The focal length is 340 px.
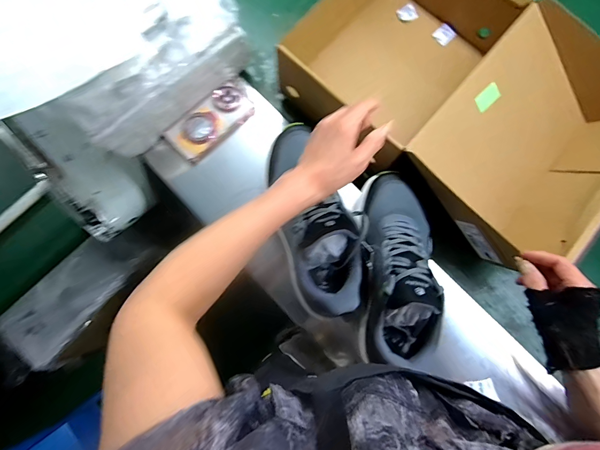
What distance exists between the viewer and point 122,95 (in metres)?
0.50

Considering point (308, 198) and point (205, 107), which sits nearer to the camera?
point (308, 198)

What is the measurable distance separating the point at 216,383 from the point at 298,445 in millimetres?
85

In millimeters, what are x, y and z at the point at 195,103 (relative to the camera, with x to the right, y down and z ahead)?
(-187, -218, 609)

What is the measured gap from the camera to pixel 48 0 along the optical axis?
0.52 meters

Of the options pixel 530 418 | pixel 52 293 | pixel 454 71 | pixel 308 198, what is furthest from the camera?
pixel 52 293

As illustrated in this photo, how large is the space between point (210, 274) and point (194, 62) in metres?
0.39

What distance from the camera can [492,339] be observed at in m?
0.54

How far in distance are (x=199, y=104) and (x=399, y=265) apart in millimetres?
445

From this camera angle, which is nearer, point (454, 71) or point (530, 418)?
point (530, 418)

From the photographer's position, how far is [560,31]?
0.59 m

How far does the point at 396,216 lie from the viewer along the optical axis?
503mm

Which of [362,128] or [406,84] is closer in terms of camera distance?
[362,128]

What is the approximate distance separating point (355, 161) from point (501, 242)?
0.941 ft

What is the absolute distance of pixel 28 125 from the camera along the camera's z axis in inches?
26.93

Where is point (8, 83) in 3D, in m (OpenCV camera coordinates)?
(-0.402, -0.195, 0.466)

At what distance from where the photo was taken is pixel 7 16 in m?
0.51

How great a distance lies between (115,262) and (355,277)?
2.594ft

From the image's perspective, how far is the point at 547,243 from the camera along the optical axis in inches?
26.69

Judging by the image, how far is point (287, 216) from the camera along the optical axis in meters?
0.35

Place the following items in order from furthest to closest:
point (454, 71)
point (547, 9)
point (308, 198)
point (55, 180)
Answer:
point (454, 71), point (55, 180), point (547, 9), point (308, 198)

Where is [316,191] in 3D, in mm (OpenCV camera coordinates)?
(17, -35, 348)

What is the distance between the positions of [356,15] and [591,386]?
741 millimetres
